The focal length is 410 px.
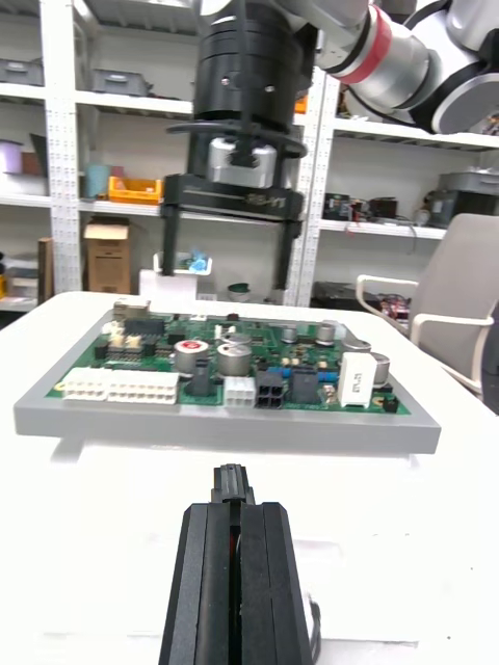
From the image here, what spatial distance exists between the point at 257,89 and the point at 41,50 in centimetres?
295.3

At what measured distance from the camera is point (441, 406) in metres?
0.545

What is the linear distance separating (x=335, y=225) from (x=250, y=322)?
2384 millimetres

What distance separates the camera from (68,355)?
23.9 centimetres

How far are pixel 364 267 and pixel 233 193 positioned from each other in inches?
120.50

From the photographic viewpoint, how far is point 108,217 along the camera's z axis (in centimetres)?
262.1

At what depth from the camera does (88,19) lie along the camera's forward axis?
7.942 ft

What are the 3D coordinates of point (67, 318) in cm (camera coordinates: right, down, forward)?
(-32.8, -2.3, 74.7)

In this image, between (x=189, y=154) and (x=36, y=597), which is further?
(x=189, y=154)

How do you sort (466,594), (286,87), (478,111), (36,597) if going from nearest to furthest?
(36,597)
(466,594)
(286,87)
(478,111)

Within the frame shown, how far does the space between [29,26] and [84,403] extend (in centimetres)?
318.0

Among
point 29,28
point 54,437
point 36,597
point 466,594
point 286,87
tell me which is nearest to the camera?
point 54,437

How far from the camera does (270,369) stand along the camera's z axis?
0.779 ft

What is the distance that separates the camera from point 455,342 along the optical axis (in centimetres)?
127.5

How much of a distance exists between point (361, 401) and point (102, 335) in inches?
6.81

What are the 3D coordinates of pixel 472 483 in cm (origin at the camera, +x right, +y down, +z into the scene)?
(22.0, 14.9, 39.2)

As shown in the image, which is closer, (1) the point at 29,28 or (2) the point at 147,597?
(2) the point at 147,597

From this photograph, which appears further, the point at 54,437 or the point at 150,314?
the point at 150,314

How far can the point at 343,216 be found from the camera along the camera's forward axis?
2.606 m

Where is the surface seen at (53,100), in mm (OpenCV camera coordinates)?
(-1056, -1269, 2214)

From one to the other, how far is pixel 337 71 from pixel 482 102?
0.598 ft

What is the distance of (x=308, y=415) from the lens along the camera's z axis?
199 mm

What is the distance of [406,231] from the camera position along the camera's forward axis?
8.847 ft
